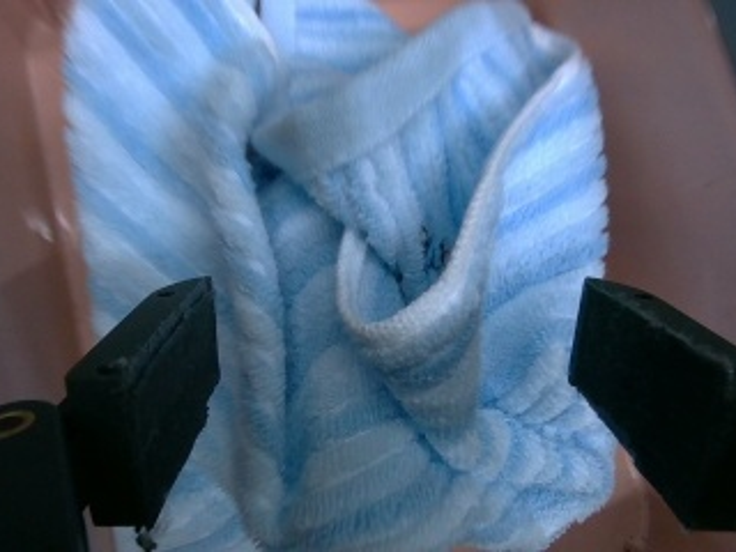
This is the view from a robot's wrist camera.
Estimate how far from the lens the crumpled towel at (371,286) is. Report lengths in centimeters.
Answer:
15.6 cm
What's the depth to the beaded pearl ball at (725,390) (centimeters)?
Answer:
no beaded pearl ball in view
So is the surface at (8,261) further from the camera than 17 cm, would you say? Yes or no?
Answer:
no
